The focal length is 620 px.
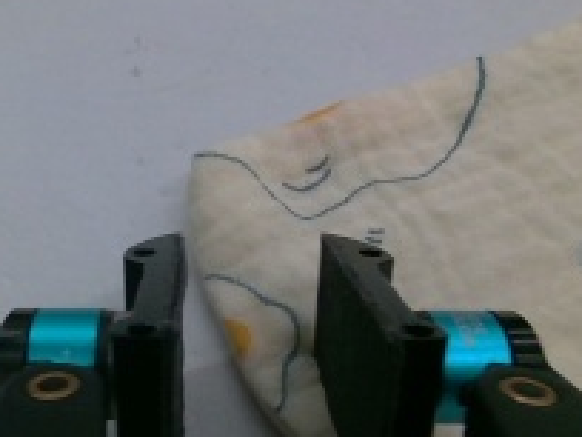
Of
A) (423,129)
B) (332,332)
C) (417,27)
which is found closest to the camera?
(332,332)

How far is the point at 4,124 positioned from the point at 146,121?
3.6 cm

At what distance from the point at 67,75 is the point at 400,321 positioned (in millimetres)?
118

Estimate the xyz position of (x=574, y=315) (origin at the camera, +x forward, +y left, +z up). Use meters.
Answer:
(0.122, -0.051, -0.018)

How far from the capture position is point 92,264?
0.123 metres

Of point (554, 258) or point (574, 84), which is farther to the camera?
point (574, 84)

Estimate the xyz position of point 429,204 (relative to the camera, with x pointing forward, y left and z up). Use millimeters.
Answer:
(135, -28, 3)

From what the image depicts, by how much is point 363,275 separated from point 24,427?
48mm

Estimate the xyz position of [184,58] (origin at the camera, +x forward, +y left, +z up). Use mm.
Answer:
(160, 28, 41)

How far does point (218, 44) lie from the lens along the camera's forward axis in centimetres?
16.3

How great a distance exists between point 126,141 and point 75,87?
0.080ft

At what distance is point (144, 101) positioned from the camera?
0.150 m

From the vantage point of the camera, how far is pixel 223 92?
0.153 m

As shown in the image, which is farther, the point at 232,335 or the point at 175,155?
the point at 175,155

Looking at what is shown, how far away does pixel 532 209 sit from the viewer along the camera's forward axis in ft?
0.445

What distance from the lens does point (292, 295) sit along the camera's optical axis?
10.4 cm

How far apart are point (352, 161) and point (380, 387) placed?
0.247 ft

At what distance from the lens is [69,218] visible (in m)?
0.129

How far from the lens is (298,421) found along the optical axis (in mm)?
97

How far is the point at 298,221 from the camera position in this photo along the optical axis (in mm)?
118

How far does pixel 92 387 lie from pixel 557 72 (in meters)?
0.137

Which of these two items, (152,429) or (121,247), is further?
(121,247)

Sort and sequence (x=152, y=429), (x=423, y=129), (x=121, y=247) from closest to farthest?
(x=152, y=429)
(x=121, y=247)
(x=423, y=129)
